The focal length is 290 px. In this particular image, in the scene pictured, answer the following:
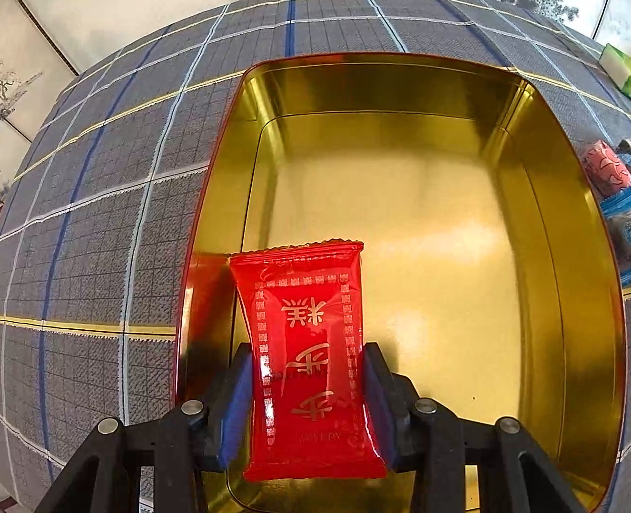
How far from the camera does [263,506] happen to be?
102mm

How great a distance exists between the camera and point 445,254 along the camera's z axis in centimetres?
13.9

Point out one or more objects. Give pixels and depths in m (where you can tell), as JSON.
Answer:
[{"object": "red snack packet", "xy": [310, 358], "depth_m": 0.108}, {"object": "open gold tin", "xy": [586, 249]}]

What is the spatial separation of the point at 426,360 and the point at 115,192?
24.0 cm

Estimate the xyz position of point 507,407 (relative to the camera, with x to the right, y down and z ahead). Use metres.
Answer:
(0.095, 0.071, 0.106)

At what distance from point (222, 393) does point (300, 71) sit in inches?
6.55

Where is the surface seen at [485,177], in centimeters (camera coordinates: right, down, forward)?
(10.3, -4.9, 15.2)

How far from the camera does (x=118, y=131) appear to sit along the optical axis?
0.727 feet

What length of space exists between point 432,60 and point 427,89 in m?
0.023

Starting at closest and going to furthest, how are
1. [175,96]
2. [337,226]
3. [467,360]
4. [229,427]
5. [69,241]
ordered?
[229,427]
[467,360]
[337,226]
[69,241]
[175,96]

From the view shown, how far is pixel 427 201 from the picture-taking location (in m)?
0.151

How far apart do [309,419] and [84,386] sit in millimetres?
155

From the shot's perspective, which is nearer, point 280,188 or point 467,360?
point 467,360

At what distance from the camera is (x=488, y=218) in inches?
5.62

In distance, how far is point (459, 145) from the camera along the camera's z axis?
0.532 ft

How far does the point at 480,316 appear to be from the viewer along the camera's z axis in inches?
4.93

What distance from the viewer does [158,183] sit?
7.17 inches

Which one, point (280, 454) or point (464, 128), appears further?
point (464, 128)
